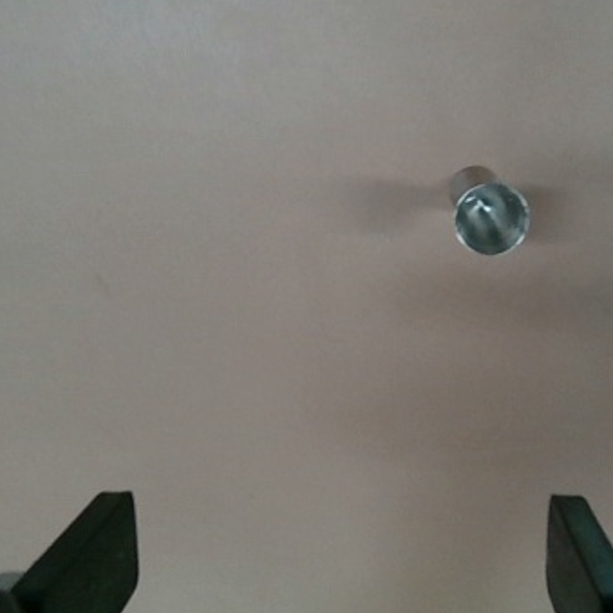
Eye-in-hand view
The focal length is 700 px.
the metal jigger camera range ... 448 millimetres
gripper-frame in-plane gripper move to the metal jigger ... right: 79 millimetres and up: 71 millimetres
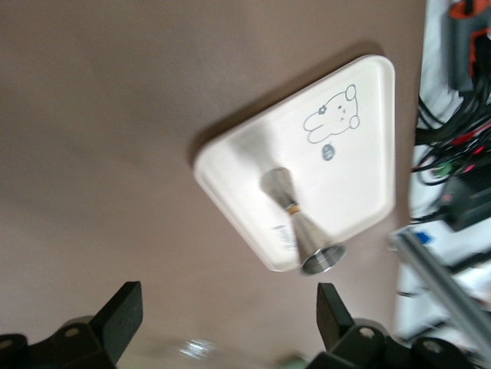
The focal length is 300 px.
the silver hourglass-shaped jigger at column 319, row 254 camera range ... 276 millimetres
